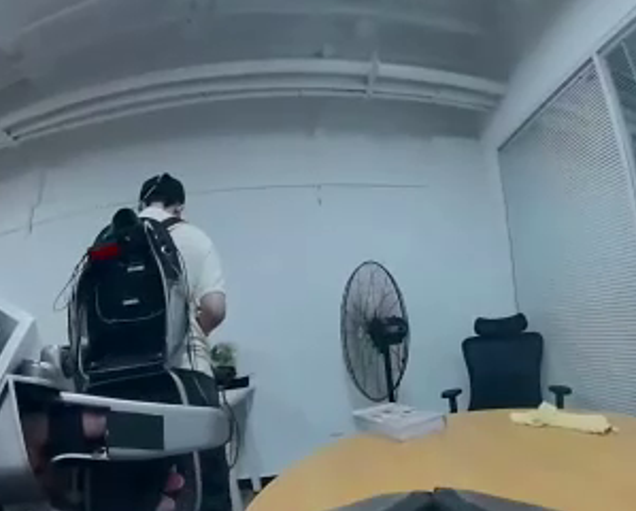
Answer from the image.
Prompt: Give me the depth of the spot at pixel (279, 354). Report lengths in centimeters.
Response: 218.2 centimeters.

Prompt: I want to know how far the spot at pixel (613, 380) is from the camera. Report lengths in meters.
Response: Depth: 0.953 meters.

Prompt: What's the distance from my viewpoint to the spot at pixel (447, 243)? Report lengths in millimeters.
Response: Looks like 2257 millimeters.

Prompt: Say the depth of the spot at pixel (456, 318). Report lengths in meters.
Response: It's roughly 2.099 meters from the lens.

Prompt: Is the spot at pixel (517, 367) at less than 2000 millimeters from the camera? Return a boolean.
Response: true

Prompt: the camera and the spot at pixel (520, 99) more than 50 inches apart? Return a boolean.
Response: true

